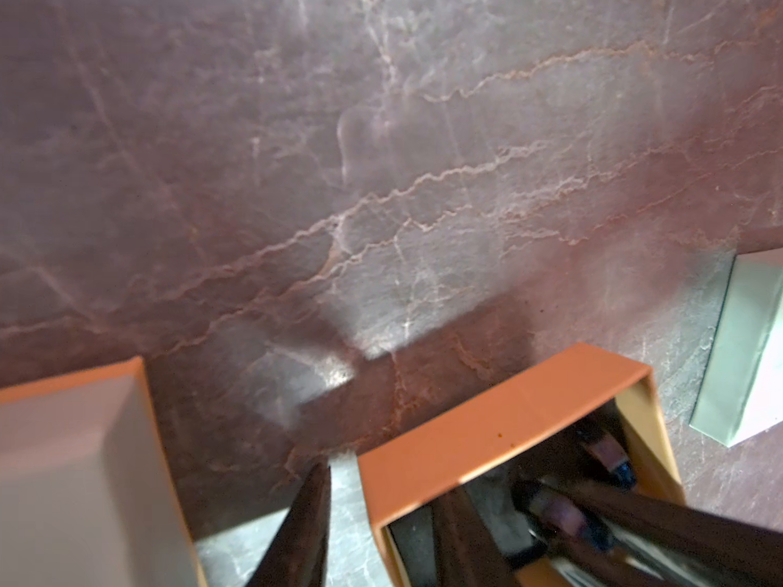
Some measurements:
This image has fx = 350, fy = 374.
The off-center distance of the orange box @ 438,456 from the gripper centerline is 1.4 centimetres to the right.
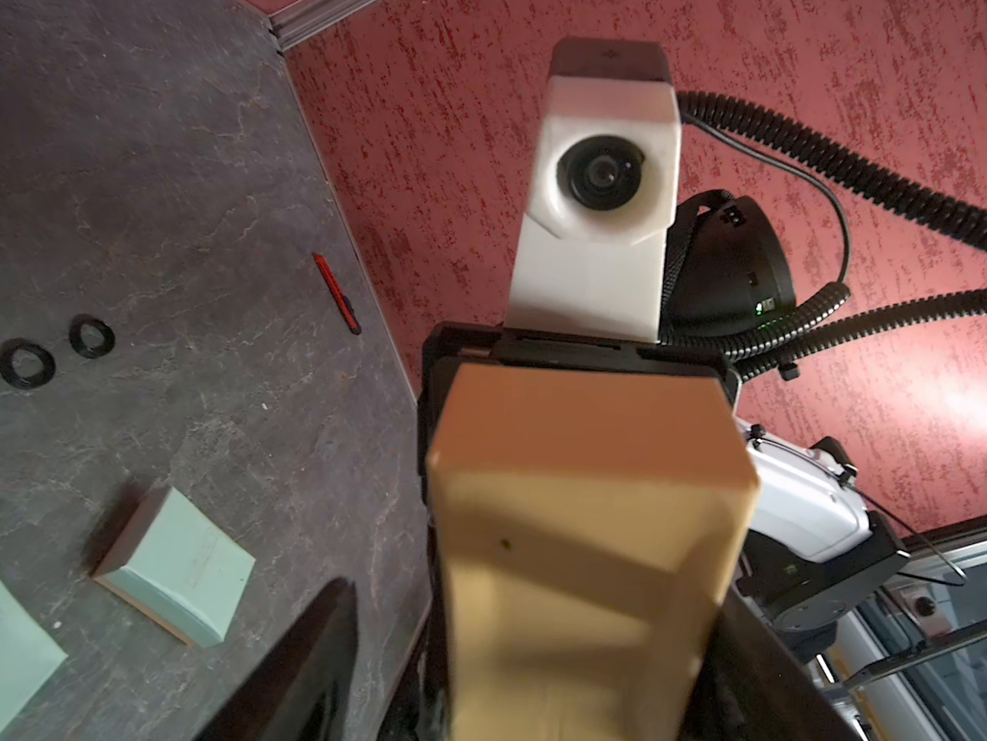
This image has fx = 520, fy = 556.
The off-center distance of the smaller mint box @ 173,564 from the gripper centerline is 20.1 centimetres to the left.
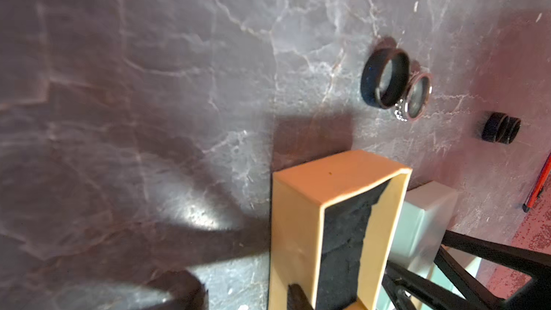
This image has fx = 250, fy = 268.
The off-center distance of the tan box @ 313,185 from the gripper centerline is 2.3 centimetres to the right.
